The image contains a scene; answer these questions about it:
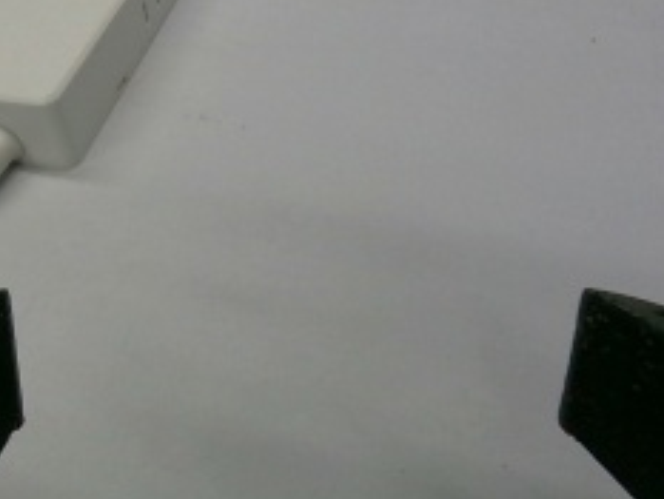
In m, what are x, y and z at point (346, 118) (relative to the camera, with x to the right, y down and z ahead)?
(0.004, -0.041, 0.201)

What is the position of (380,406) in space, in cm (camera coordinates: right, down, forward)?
(1.0, 3.4, 13.7)

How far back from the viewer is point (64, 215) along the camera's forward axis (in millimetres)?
168

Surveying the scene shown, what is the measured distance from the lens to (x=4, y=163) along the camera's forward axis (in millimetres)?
169

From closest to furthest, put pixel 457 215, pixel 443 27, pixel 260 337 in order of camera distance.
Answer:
pixel 260 337
pixel 457 215
pixel 443 27

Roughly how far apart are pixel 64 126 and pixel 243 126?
55 mm

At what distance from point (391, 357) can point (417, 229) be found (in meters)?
0.04

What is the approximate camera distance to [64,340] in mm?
142

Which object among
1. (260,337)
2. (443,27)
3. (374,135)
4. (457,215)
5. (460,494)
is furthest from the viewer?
(443,27)

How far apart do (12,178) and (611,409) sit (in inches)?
6.48

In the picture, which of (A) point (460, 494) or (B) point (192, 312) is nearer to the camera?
(A) point (460, 494)

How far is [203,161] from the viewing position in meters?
0.18

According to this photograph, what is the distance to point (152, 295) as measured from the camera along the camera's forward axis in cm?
15.2

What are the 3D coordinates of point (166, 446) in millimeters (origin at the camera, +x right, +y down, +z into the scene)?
(-35, 42, 127)

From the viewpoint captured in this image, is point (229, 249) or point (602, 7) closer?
point (229, 249)

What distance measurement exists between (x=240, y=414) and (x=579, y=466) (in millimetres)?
70

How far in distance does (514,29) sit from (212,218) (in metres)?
0.14

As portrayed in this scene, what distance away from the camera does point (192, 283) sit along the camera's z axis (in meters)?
0.15

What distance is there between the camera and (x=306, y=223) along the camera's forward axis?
0.560 ft

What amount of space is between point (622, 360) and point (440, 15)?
18.3 centimetres

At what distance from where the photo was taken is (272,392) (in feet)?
0.45

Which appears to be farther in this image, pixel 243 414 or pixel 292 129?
pixel 292 129

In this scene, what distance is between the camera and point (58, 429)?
0.13 m
